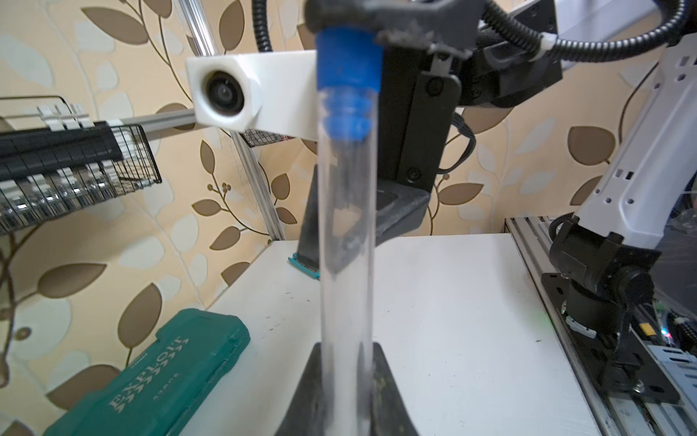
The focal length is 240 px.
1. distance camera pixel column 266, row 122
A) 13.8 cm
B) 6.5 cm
A
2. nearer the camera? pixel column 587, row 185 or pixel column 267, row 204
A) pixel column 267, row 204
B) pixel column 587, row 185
B
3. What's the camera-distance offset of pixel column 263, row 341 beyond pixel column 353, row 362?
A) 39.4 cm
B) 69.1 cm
A
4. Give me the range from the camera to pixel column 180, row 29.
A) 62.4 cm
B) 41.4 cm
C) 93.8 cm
A
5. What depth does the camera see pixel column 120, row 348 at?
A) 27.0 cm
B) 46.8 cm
B
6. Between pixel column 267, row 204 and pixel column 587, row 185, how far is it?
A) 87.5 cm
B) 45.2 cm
A
